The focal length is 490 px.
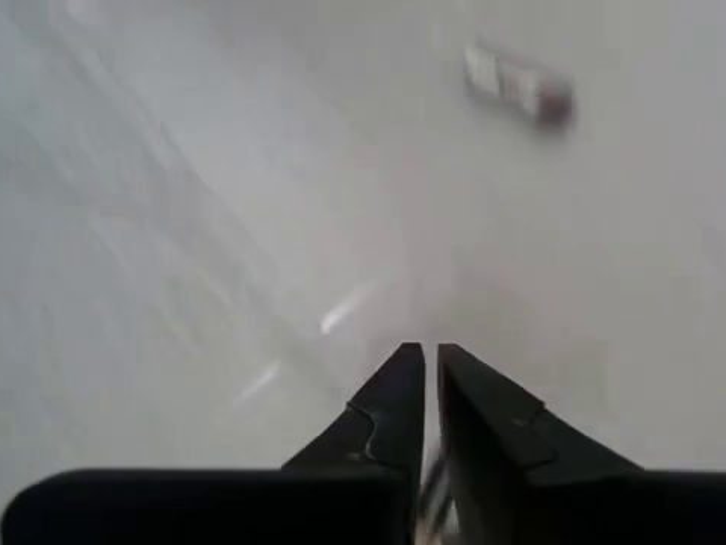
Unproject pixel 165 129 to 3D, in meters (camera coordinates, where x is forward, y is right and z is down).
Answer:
(0.252, -0.100, -0.072)

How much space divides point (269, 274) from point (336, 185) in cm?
5.2

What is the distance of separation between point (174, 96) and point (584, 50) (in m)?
0.196

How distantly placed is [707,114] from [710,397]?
113 millimetres

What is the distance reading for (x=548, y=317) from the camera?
0.201 meters

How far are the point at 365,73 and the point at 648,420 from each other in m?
0.192

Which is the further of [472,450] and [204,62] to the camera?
[204,62]

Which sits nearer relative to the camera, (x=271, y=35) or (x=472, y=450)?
(x=472, y=450)

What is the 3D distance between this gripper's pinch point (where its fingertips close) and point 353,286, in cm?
11.6

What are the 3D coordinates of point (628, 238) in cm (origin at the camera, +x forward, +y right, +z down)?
(19.6, 10.9, -1.4)

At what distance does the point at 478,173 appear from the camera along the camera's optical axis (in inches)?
8.37

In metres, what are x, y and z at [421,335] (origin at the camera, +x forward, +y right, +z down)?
(0.213, 0.026, 0.027)

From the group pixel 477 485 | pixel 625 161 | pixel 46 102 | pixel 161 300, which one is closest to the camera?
pixel 477 485

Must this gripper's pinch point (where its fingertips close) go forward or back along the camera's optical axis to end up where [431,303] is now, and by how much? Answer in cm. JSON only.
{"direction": "forward", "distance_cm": 10.5}

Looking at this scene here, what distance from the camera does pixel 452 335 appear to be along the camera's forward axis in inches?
8.26

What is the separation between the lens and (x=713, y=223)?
188 millimetres

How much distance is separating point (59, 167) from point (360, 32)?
0.568 feet

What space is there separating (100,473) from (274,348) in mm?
197

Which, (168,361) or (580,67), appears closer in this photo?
(580,67)

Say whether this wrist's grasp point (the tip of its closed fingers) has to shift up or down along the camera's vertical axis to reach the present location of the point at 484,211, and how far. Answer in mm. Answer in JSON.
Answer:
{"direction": "up", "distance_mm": 45}

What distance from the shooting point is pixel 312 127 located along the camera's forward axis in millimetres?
233

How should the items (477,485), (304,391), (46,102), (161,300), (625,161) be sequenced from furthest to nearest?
(46,102)
(161,300)
(304,391)
(625,161)
(477,485)

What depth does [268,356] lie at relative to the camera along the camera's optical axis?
0.229m

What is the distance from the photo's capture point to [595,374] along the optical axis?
0.195 metres

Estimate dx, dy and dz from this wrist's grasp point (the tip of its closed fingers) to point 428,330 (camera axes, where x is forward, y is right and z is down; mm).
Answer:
(104, 14, 6)

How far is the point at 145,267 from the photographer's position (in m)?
0.248

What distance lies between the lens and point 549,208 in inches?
8.04
